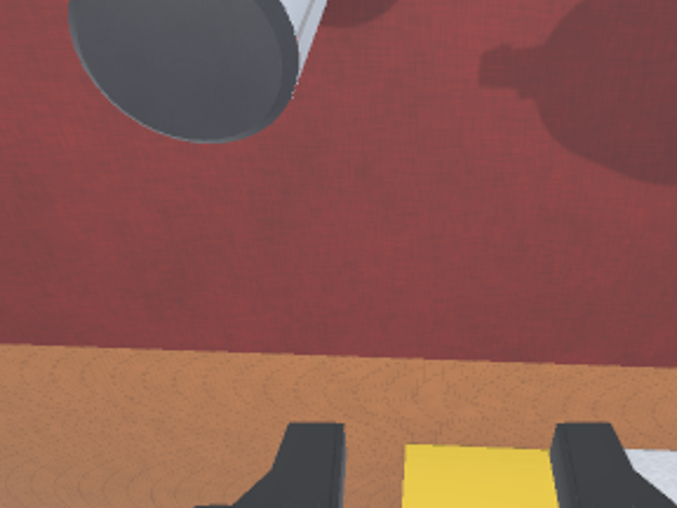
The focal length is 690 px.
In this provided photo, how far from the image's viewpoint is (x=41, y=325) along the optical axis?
19.73 inches

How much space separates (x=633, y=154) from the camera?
337 mm

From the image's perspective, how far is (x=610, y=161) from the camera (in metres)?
0.342

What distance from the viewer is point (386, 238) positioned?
0.401m

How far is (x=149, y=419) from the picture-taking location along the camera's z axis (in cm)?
197.6

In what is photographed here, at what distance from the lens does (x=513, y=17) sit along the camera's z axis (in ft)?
0.974

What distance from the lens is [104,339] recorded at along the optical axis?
0.504 meters

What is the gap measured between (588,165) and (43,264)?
13.34 inches

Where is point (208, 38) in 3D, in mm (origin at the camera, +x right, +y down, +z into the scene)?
(-36, -60, 192)

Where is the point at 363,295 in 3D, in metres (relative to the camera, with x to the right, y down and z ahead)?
(0.017, 0.026, 0.437)

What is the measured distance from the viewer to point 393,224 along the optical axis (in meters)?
0.393

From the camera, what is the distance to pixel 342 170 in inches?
14.59

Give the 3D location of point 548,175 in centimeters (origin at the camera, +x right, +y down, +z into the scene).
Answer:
(11.2, -4.2, 35.3)
